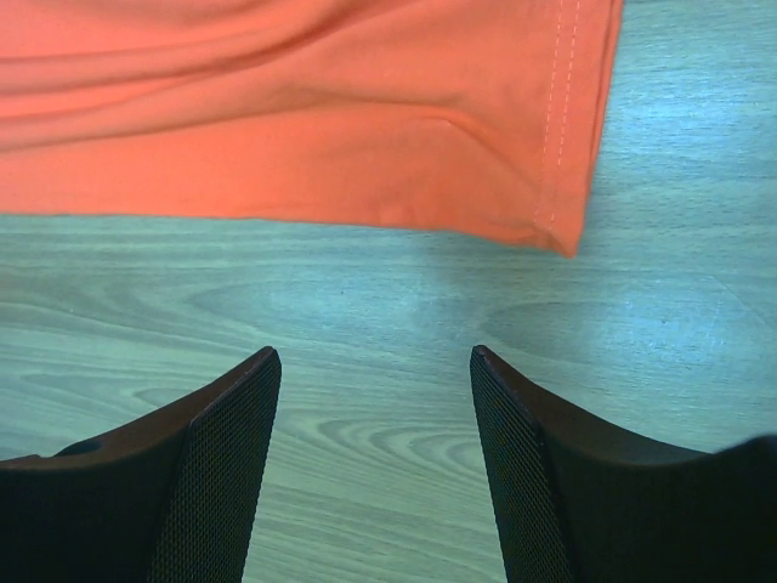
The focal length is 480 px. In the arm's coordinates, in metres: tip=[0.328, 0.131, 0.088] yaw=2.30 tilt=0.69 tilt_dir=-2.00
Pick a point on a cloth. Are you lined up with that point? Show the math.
Cloth: at (417, 114)
Where the gripper would land if lowered straight down: (430, 299)
Gap right in the picture ≈ -0.006 m
Gap up in the picture ≈ 0.079 m
Picture right, in the arm's axes = (cos(yaw), sin(yaw)) = (cos(2.30), sin(2.30)) = (-0.666, 0.746)
Picture up, in the arm's axes = (-sin(yaw), cos(yaw)) = (-0.746, -0.666)
Move = gap right × picture right + gap up × picture up = -0.006 × (-0.666, 0.746) + 0.079 × (-0.746, -0.666) = (-0.055, -0.057) m
Goal = tip + move = (0.328, 0.131) + (-0.055, -0.057) = (0.273, 0.074) m
Length of the move = √((-0.055)² + (-0.057)²) = 0.079 m
Lined up (within 0.02 m)? 0.079 ≥ 0.02, so no
